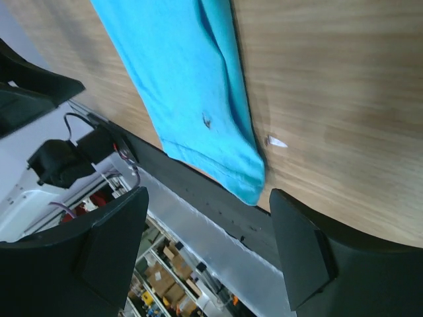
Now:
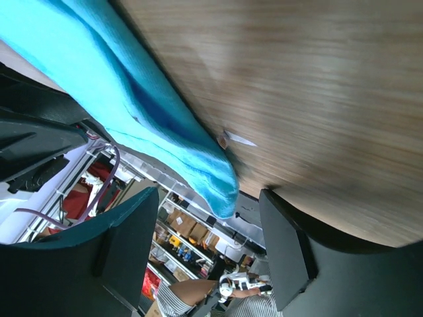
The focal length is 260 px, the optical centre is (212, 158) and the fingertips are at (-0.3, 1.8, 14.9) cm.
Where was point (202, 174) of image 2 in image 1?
[237, 175]
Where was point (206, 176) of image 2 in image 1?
[241, 176]
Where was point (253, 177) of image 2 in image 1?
[273, 182]
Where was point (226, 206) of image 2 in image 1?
[253, 194]
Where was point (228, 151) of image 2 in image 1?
[263, 156]
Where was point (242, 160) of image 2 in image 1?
[271, 164]
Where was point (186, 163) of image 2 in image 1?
[226, 166]
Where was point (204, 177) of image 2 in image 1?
[238, 177]
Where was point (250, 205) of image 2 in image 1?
[259, 223]
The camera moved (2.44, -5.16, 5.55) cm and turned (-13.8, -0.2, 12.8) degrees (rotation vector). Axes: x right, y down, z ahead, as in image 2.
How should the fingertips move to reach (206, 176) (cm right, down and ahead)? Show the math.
Same point in image 1: (241, 176)
Lens distortion: small
Corrected for the turn = (241, 176) rotated by (13.8, 0.2, -12.8) degrees = (239, 106)
Disparity in y = 106 − 176 = -70 px
Pixels from centre = 106 − 158 = -52 px
Depth = (focal length × move down − pixels from centre × move ahead) / disparity = (260 × (-5.16) − (-52) × 5.55) / (-70) = (-1341.6 − (-288.6)) / (-70) = -1053 / (-70) = 15.0 cm
Right of the camera = (x − centre x) × depth / focal length = (206 − 212) × 15.0 / 260 = -0.3 cm
Down from the camera = (y − centre y) × depth / focal length = (176 − 158) × 15.0 / 260 = 1.0 cm
Offset = (right, down, depth) − fingertips = (-0.3, 1.0, 15.0) − (-0.3, 1.8, 14.9) = (0.0, -0.8, 0.1) cm
Between the fingers? maybe
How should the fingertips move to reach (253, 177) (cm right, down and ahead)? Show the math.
Same point in image 1: (273, 182)
Lens distortion: small
Corrected for the turn = (273, 182) rotated by (13.8, 0.2, -12.8) degrees = (272, 105)
Disparity in y = 105 − 177 = -72 px
Pixels from centre = 105 − 158 = -53 px
Depth = (focal length × move down − pixels from centre × move ahead) / disparity = (260 × (-5.16) − (-53) × 5.55) / (-72) = (-1341.6 − (-294.15)) / (-72) = -1047.45 / (-72) = 14.5 cm
Right of the camera = (x − centre x) × depth / focal length = (253 − 212) × 14.5 / 260 = 2.3 cm
Down from the camera = (y − centre y) × depth / focal length = (177 − 158) × 14.5 / 260 = 1.1 cm
Offset = (right, down, depth) − fingertips = (2.3, 1.1, 14.5) − (-0.3, 1.8, 14.9) = (2.6, -0.7, -0.4) cm
Between the fingers? maybe
